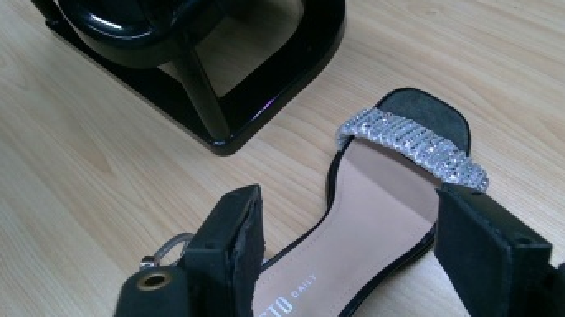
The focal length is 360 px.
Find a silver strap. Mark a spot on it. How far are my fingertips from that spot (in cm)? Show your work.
Where the fingertips would meet: pixel (349, 205), depth ≈ 11.2 cm
Silver strap: pixel (374, 124), depth ≈ 22.9 cm
Ahead = object depth - fingertip depth = 22.9 - 11.2 = 11.7 cm
Right of the fingertips ≈ 2.5 cm
Down from the fingertips ≈ -4.5 cm
Distance = √(ahead² + right² + down²) = √(11.7² + 2.5² + (-4.5)²) = 12.8 cm
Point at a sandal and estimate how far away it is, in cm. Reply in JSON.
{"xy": [372, 235], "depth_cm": 20.8}
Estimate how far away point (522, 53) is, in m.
0.300
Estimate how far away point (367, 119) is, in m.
0.234
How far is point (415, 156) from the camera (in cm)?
20.6
